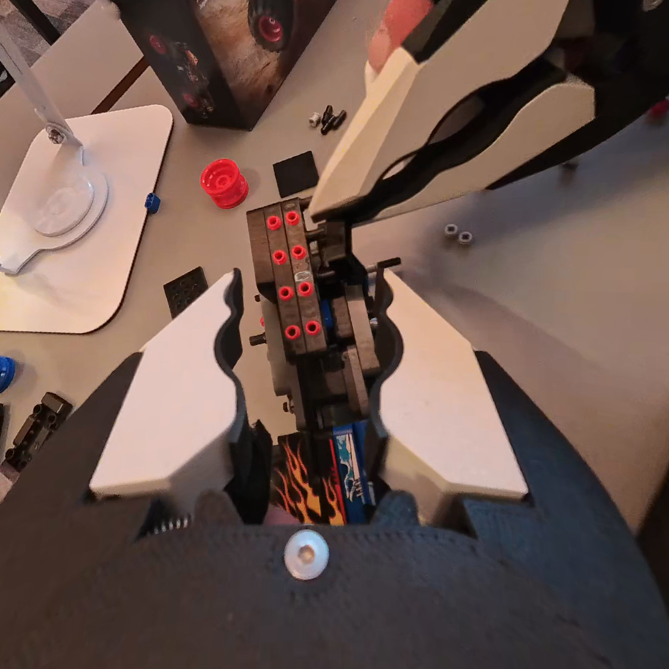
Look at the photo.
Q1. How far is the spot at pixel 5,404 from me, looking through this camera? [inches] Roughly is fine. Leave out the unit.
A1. 10

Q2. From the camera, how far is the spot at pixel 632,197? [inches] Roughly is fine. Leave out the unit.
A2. 8

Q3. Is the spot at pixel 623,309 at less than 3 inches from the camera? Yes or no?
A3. No

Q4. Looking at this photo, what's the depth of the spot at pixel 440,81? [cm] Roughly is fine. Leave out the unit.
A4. 10

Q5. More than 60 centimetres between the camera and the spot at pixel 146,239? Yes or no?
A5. No

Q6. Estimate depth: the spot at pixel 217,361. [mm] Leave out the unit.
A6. 87

